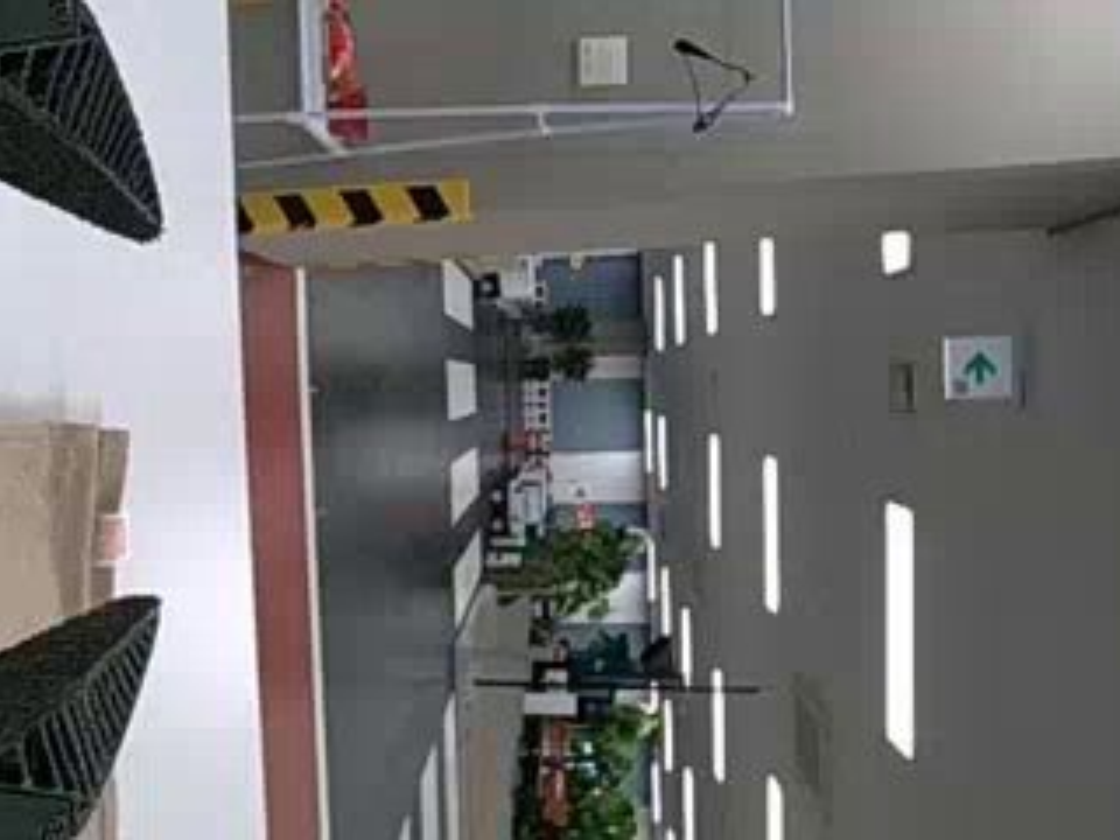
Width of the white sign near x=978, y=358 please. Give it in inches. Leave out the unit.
8.8

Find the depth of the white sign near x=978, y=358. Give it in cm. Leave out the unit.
270.2

